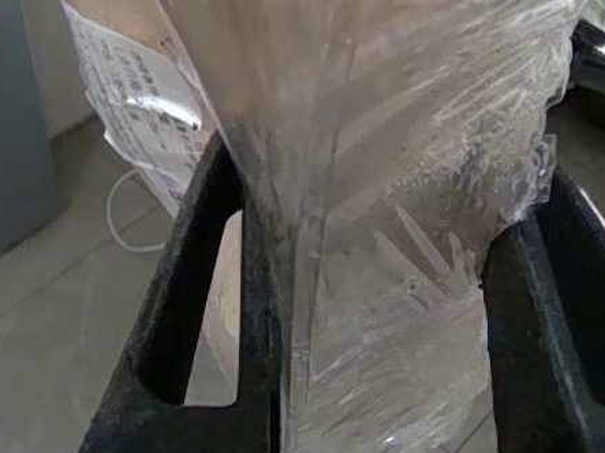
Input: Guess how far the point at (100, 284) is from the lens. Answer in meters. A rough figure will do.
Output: Somewhere near 1.31 m.
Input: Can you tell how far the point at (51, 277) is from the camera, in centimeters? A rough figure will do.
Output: About 131 cm.
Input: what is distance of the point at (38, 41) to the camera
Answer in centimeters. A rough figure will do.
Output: That's 118 cm.
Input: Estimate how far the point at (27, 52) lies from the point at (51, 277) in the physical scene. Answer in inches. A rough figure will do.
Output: Close to 14 in.
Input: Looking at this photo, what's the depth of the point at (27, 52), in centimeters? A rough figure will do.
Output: About 109 cm from the camera.
